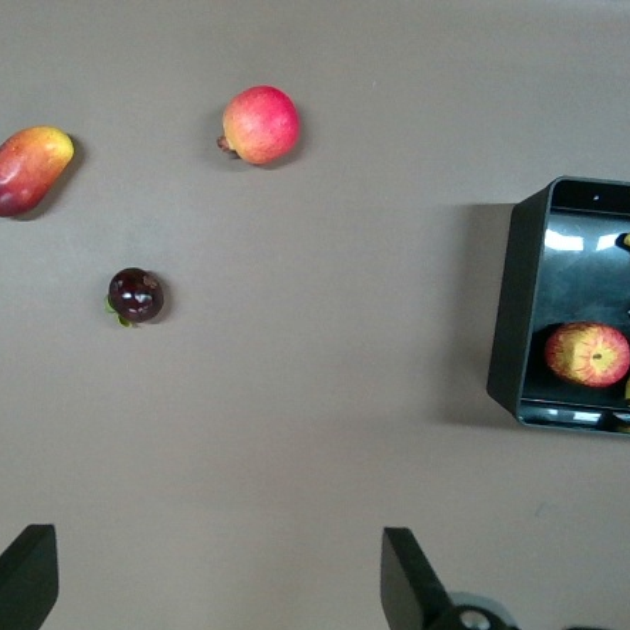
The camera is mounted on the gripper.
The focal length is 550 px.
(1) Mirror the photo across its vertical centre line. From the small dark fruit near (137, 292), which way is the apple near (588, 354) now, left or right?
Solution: left
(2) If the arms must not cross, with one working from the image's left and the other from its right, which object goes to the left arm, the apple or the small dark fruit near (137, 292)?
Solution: the small dark fruit
